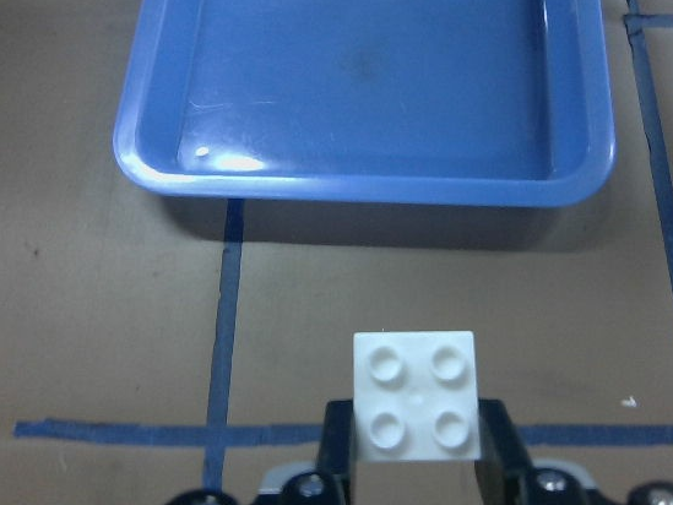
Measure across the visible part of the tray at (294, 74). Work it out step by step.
True span ≈ 26.0 cm
Opposite edges: (128, 71), (606, 71)
Span in pixels = 606 − 128 = 478 px
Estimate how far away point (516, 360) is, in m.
0.29
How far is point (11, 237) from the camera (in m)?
0.31
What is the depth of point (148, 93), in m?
0.32
